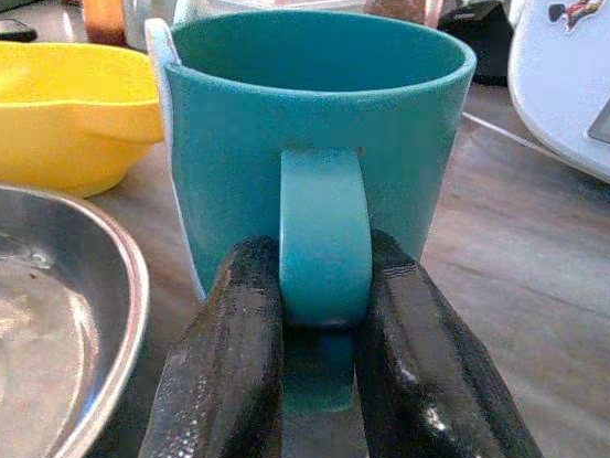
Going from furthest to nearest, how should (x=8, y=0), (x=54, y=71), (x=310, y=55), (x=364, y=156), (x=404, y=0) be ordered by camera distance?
(x=8, y=0) → (x=404, y=0) → (x=54, y=71) → (x=310, y=55) → (x=364, y=156)

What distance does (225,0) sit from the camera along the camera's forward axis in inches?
16.09

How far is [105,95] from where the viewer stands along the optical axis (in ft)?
0.815

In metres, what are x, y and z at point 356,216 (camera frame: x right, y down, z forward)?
(0.009, -0.002, 0.074)

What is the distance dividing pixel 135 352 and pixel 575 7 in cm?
30.2

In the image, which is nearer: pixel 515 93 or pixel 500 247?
pixel 500 247

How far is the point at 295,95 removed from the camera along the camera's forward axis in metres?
0.081

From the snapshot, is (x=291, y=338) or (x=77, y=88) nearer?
(x=291, y=338)

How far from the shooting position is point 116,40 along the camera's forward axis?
1.559 feet

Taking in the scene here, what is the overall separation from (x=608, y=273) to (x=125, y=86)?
259mm

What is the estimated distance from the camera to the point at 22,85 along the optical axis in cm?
24.4

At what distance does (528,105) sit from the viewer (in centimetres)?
26.7

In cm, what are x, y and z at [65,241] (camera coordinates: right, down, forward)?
(-8.8, 0.4, 16.1)

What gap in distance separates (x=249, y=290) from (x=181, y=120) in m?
0.046

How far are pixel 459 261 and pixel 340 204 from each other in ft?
0.468

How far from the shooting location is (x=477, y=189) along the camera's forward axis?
262 mm

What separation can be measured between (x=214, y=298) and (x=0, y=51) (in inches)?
10.01

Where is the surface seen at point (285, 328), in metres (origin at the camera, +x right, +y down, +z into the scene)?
(-0.003, 0.016, 0.073)

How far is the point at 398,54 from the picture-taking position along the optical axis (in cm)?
14.4

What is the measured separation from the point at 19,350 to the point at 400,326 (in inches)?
5.05

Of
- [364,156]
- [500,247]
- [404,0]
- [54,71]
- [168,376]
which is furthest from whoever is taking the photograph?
[404,0]

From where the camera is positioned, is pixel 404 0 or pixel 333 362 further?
pixel 404 0

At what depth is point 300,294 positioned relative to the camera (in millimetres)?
70
